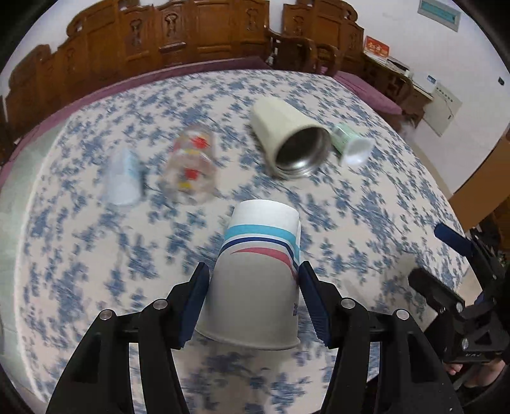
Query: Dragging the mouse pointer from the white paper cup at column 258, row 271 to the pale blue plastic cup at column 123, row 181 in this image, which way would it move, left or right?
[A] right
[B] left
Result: B
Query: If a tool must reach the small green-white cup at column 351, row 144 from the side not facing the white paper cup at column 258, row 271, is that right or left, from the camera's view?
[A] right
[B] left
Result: A
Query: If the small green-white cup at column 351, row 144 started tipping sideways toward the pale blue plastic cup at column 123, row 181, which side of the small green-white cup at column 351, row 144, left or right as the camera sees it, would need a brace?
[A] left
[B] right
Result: A
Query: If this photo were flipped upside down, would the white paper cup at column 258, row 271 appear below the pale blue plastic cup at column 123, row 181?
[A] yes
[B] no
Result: B
